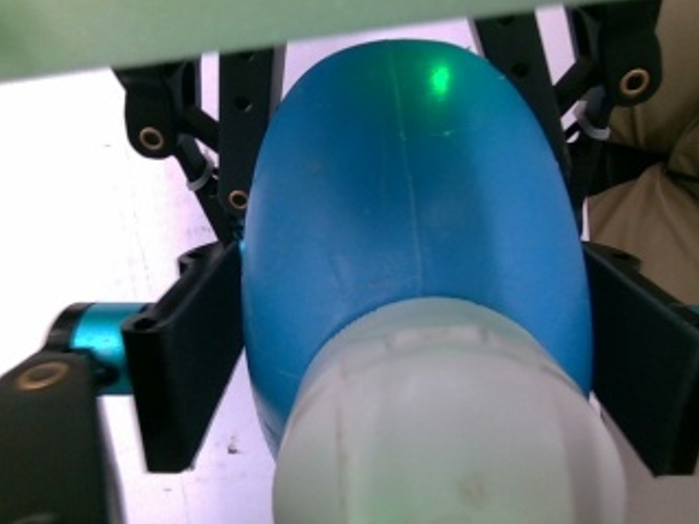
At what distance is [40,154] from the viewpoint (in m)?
0.328

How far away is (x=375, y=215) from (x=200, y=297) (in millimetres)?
35

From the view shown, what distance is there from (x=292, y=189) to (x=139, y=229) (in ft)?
0.942

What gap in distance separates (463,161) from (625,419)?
0.176 ft

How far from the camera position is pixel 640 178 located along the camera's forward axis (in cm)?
46.3

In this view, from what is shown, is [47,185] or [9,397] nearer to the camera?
[9,397]

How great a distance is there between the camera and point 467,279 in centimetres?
7.0

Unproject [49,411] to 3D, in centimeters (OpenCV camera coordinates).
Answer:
(-3.9, 1.9, 6.2)

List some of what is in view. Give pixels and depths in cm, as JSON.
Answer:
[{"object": "whitish cap", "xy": [443, 437], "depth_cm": 5.3}, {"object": "bottle", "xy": [410, 240], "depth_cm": 7.1}]

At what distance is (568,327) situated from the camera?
7.6 cm

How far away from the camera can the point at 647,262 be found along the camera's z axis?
0.418 meters

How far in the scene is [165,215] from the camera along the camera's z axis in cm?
32.6

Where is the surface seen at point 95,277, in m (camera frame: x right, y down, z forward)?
(-0.177, 0.011, 0.334)

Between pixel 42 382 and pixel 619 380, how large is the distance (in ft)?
0.302

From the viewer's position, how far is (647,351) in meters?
0.076

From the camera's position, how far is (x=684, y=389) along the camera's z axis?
0.069m

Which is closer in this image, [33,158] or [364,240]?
[364,240]
